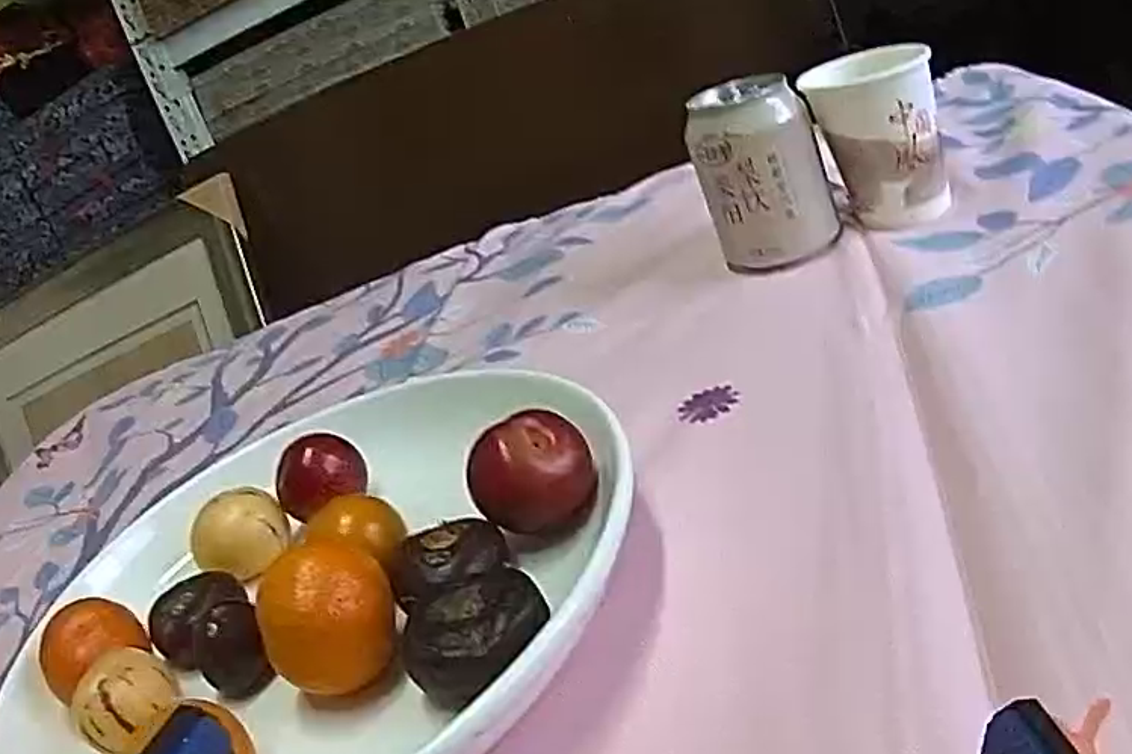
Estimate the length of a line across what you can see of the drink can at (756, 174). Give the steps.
Actual span ≈ 6.3 cm
Edge pixels: (702, 193), (820, 154)
Span in the image = √((820 − 702)² + (193 − 154)²) = 124 px
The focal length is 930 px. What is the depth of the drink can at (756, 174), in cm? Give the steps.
Depth = focal length × actual span / span in the image = 930 × 6.3 / 124 = 47.2 cm
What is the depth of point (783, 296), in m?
0.433
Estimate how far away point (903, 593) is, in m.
0.241
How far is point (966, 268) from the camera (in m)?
0.384
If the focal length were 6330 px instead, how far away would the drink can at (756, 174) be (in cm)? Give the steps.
Depth = focal length × actual span / span in the image = 6330 × 6.3 / 124 = 321.6 cm
